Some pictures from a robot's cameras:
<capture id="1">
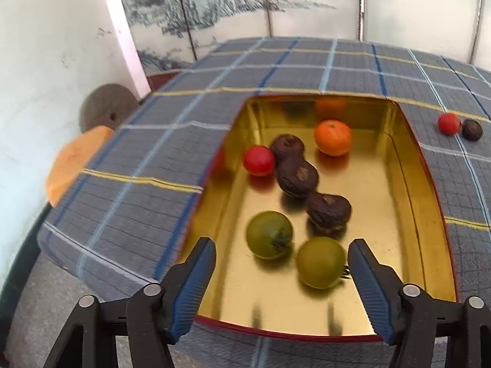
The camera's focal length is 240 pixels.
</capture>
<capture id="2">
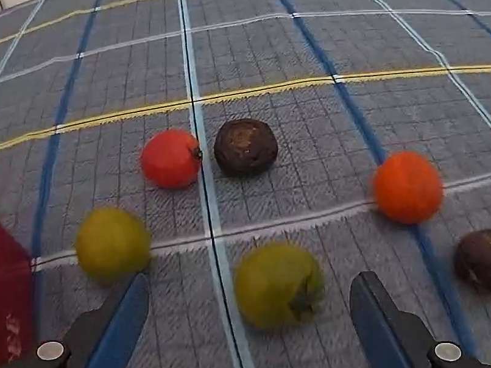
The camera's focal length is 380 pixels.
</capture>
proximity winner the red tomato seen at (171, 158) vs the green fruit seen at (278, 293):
the green fruit
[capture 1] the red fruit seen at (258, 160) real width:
0.031 m
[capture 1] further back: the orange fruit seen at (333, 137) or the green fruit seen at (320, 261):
the orange fruit
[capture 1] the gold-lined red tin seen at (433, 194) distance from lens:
0.157 m
